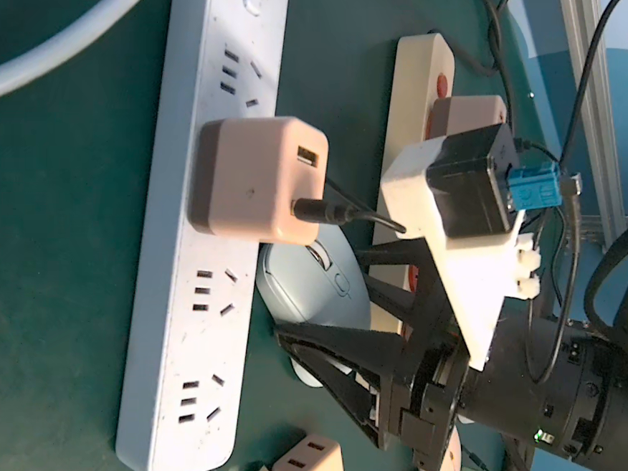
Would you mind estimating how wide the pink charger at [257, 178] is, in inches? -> The physical width of the pink charger at [257, 178] comes out to 2.0 inches.
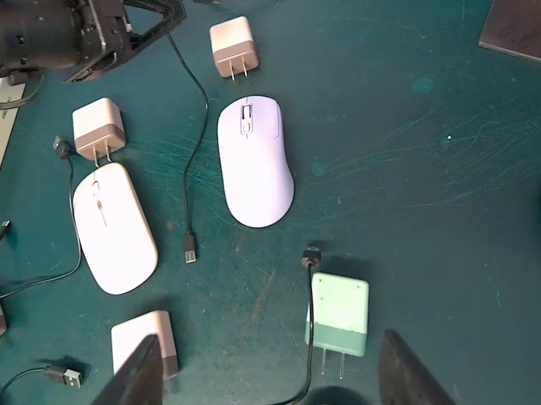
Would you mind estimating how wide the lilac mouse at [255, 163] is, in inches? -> The physical width of the lilac mouse at [255, 163] comes out to 2.2 inches.
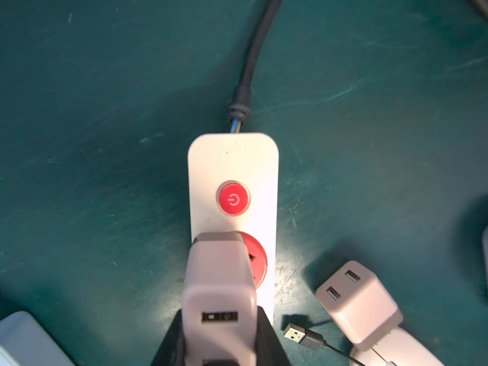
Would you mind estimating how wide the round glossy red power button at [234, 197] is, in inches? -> The physical width of the round glossy red power button at [234, 197] comes out to 0.6 inches.
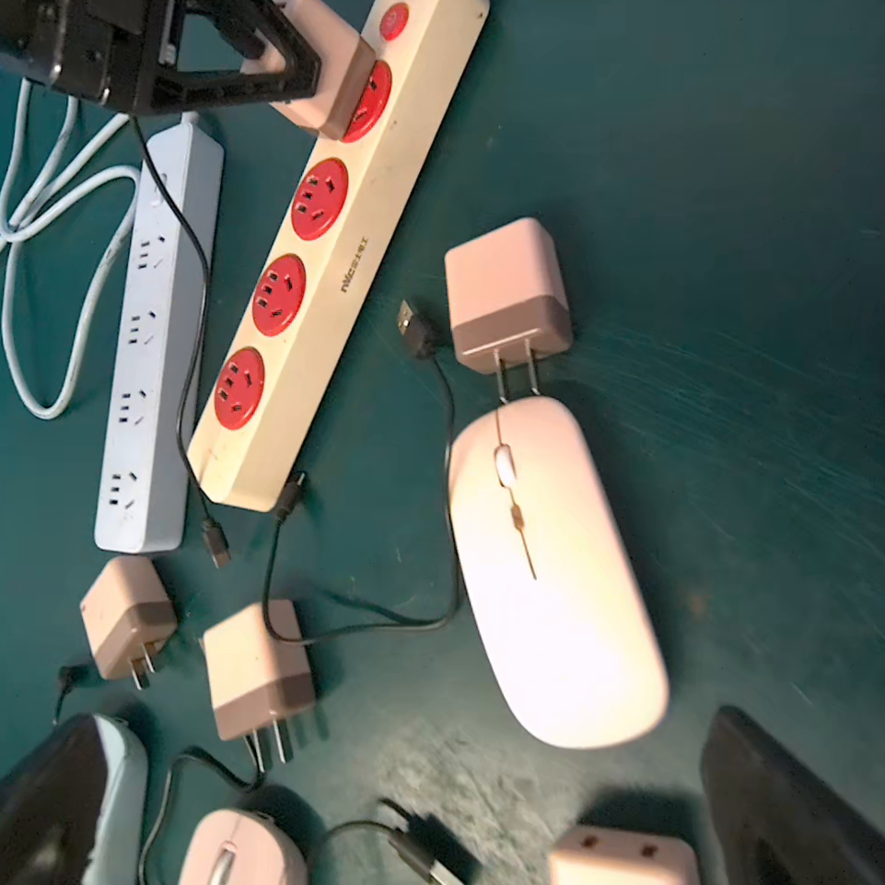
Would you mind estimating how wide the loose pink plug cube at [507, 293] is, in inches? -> The physical width of the loose pink plug cube at [507, 293] comes out to 1.7 inches.
